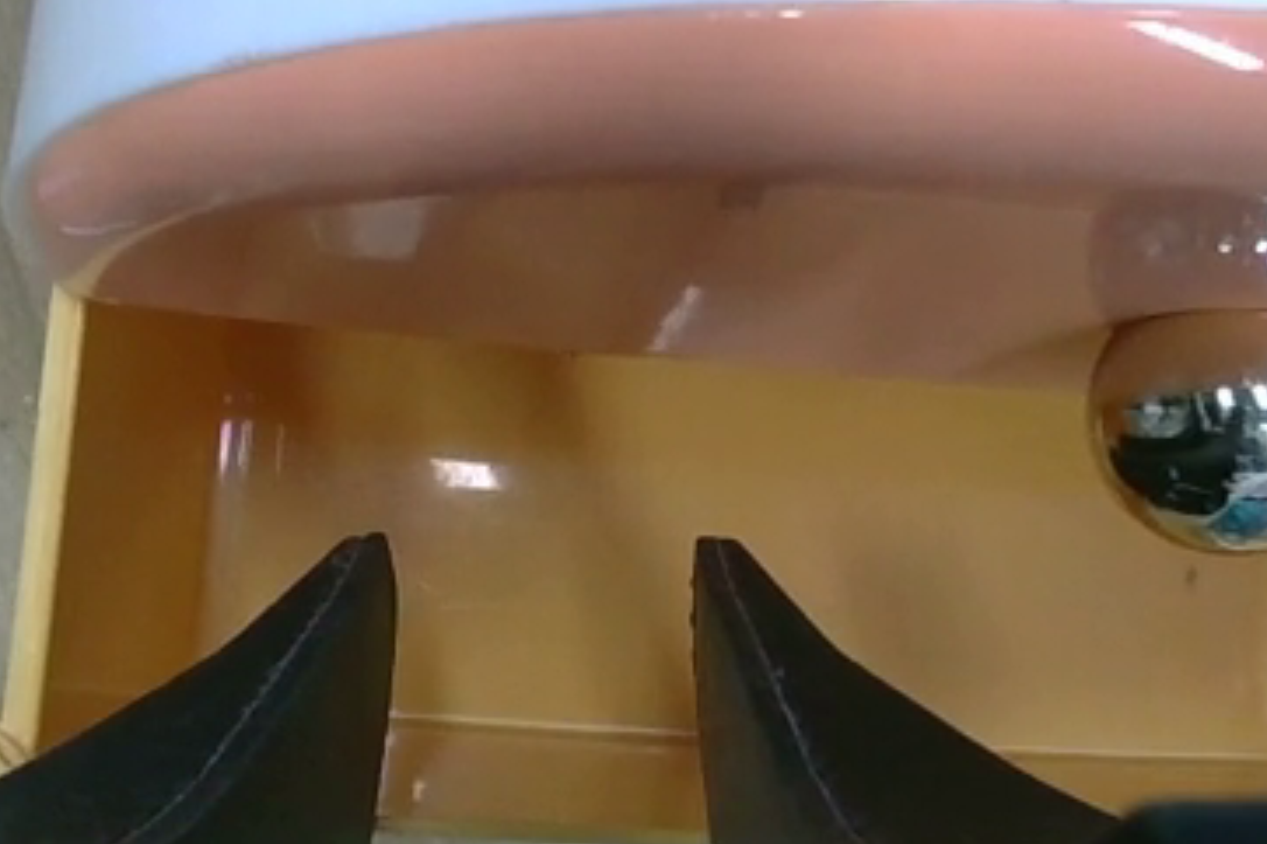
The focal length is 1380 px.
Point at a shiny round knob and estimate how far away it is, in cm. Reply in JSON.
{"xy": [1233, 418], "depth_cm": 10.7}
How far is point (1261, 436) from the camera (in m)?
0.107
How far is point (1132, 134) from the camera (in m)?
0.077
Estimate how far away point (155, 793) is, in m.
0.082
